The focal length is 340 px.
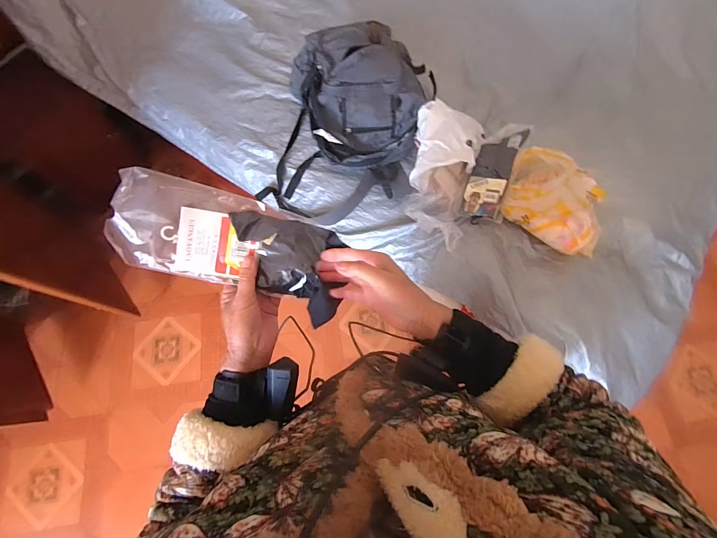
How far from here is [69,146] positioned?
4.605 feet

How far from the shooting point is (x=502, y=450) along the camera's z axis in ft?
0.762

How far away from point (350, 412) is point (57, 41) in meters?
1.437

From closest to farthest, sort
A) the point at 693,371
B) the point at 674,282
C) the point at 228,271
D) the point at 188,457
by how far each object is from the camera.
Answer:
1. the point at 188,457
2. the point at 228,271
3. the point at 674,282
4. the point at 693,371

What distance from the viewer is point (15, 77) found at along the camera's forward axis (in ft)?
4.115

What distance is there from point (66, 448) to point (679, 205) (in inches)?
79.42

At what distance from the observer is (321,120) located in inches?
32.95

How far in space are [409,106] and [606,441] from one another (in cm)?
79.9

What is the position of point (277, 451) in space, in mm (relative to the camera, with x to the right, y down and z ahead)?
(-71, 160, 298)

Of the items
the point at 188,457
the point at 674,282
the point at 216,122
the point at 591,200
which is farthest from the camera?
the point at 216,122

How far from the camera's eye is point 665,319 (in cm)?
78.9

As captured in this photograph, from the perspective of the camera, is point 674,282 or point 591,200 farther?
point 674,282

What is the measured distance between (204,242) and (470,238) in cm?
57.0

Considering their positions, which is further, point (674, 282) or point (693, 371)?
point (693, 371)

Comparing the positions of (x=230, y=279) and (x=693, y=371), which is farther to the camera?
(x=693, y=371)

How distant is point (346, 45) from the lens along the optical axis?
87.3cm

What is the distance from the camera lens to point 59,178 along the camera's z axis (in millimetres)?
1423

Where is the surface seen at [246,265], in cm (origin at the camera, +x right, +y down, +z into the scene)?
(-13.5, -0.5, 41.3)

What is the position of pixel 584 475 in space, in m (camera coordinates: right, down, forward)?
(0.144, 0.131, 0.217)

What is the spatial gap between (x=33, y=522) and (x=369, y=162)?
1.638 metres

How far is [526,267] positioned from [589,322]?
0.177 metres

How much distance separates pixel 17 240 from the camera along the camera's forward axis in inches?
39.99

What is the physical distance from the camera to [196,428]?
36.8 cm
